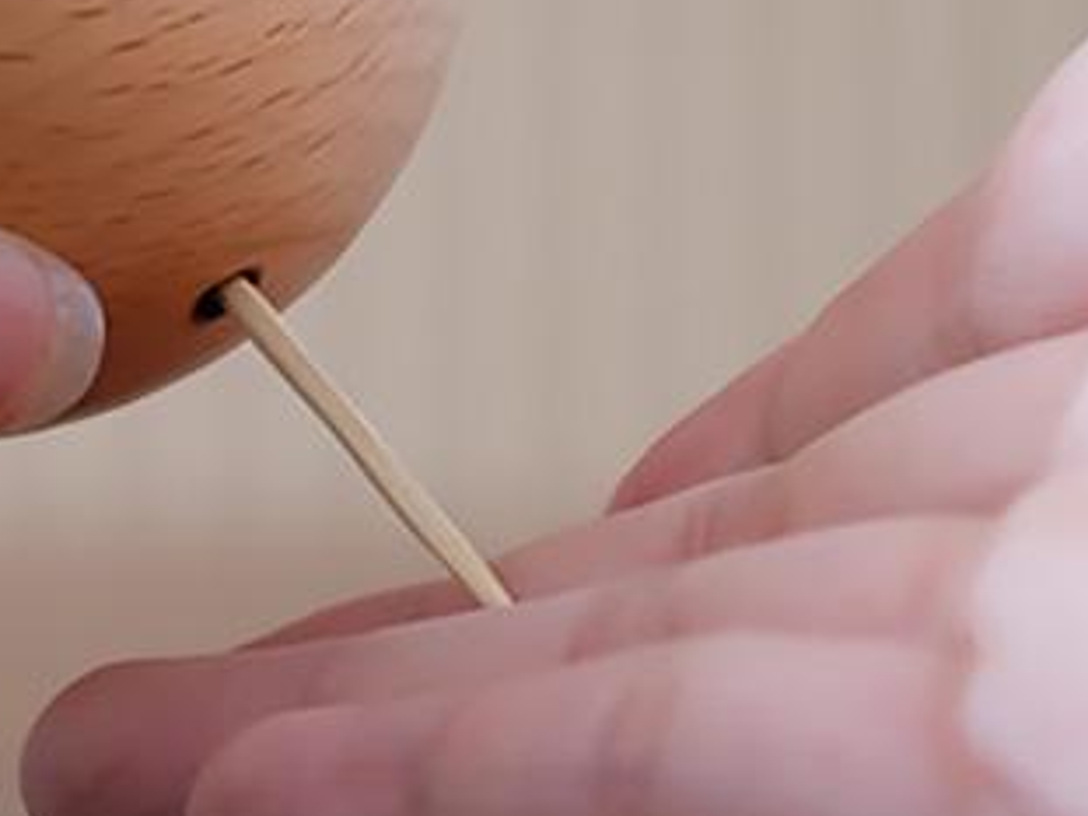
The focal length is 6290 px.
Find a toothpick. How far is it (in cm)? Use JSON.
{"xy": [365, 446], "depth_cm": 38.8}
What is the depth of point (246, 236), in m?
0.37
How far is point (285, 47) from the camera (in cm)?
36.5
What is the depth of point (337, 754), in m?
0.36
